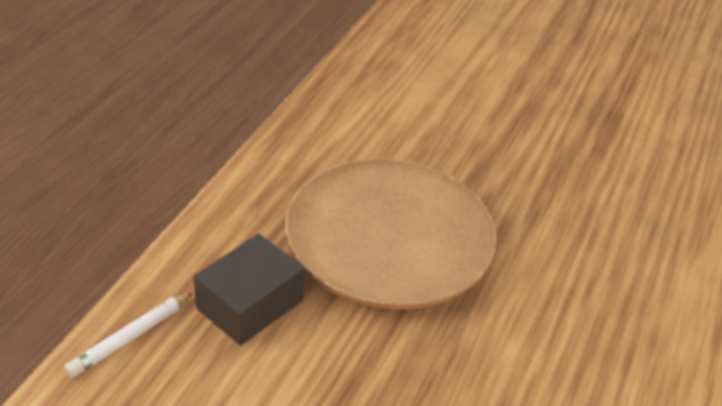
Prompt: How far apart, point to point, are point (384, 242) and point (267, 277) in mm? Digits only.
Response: 126

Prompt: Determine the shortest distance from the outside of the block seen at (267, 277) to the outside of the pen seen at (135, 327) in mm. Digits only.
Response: 8

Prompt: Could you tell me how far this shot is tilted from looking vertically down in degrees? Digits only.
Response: 48

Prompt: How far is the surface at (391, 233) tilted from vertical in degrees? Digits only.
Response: 90

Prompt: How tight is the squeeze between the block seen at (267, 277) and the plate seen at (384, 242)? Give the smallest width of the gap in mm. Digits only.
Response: 11

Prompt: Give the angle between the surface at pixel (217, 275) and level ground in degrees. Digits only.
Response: 0

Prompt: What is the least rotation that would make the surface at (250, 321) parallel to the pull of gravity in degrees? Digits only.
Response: 0

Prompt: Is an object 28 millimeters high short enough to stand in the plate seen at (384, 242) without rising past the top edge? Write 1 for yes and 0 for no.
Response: 0

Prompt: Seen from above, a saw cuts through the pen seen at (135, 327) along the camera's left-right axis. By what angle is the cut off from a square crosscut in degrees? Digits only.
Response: 39

